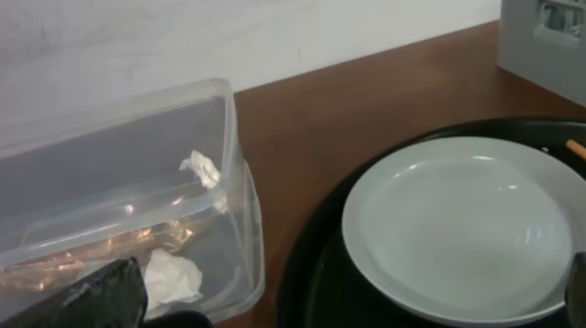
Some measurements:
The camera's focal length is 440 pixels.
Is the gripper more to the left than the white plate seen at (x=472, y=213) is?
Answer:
yes
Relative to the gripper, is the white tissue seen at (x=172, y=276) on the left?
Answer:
yes
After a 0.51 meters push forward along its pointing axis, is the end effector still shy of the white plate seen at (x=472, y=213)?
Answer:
no
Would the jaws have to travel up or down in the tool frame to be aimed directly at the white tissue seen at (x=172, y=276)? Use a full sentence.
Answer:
In the tool frame, the vertical direction toward the white tissue seen at (x=172, y=276) is down.
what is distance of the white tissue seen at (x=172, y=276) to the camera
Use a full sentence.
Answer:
The white tissue seen at (x=172, y=276) sits 0.288 meters from the camera.
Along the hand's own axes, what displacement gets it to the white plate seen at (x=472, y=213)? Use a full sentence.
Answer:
The hand-frame displacement from the fingertips to the white plate seen at (x=472, y=213) is 0.090 meters right, 0.142 meters down and 0.209 meters forward.
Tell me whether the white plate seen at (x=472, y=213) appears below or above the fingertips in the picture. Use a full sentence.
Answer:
In the picture, the white plate seen at (x=472, y=213) is above the fingertips.
